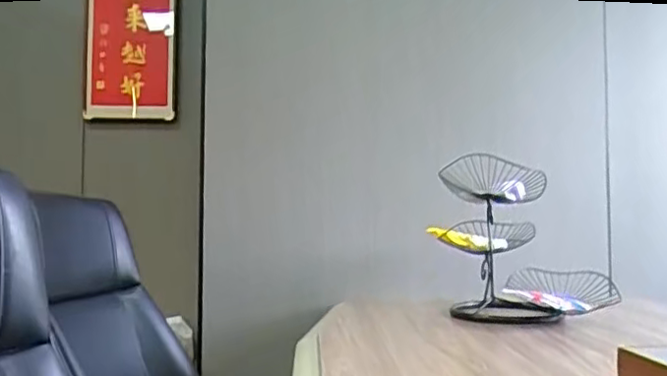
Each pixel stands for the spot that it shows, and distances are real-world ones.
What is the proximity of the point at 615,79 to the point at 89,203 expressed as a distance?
1.522 metres

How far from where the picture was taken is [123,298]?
153.2cm

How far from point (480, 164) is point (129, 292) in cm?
92.3

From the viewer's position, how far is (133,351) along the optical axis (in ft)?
4.928

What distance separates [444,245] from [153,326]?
0.776 metres

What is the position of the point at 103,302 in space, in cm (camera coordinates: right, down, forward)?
(-55.1, 27.5, 147.8)

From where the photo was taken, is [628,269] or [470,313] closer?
[470,313]

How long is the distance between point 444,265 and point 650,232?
80.3cm

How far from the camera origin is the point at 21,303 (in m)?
0.793

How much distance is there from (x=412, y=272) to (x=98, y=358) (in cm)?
81.6

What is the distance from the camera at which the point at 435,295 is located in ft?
5.444

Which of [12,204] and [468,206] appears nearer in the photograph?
[12,204]

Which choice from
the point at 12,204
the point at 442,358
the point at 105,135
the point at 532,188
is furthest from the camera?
the point at 105,135

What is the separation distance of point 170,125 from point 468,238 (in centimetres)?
156.0

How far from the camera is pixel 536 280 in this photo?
1.525 meters

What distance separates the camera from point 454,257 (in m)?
1.608

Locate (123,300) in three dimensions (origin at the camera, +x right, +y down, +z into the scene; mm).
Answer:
(-522, 280, 1531)

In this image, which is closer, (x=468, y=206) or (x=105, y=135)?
(x=468, y=206)

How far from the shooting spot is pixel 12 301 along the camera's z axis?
2.559 ft

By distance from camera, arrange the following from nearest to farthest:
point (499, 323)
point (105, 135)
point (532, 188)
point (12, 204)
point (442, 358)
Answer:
point (12, 204), point (442, 358), point (499, 323), point (532, 188), point (105, 135)

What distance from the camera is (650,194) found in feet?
6.407

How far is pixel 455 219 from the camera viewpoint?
1.544 metres

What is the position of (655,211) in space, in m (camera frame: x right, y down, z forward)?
(1.025, 0.074, 1.961)
